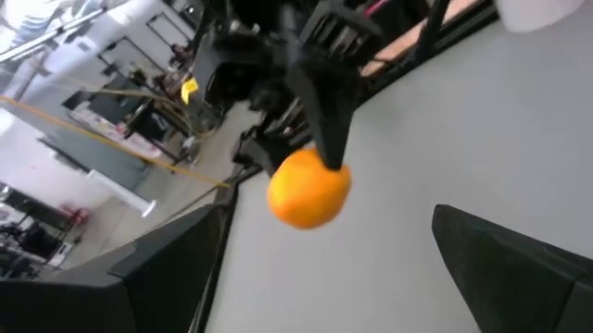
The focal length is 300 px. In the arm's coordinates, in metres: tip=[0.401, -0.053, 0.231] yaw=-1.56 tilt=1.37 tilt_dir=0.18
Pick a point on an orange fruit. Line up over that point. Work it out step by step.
Orange fruit: pixel (309, 188)
Going straight down, the gripper lands: below the picture
Error right in the picture ≈ -0.028 m
Error up in the picture ≈ 0.072 m
Picture right, in the arm's axes = (cos(yaw), sin(yaw)) = (cos(-1.56), sin(-1.56)) = (0.011, -1.000)
Picture up, in the arm's axes = (-sin(yaw), cos(yaw)) = (1.000, 0.011)
Move = error right · picture right + error up · picture up = -0.028 · (0.011, -1.000) + 0.072 · (1.000, 0.011) = (0.072, 0.029) m
Goal = tip + move = (0.401, -0.053) + (0.072, 0.029) = (0.473, -0.024) m
Distance to move = √(0.072² + 0.029²) = 0.078 m
Lined up before moving (within 0.02 m)? 0.078 ≥ 0.02, so no
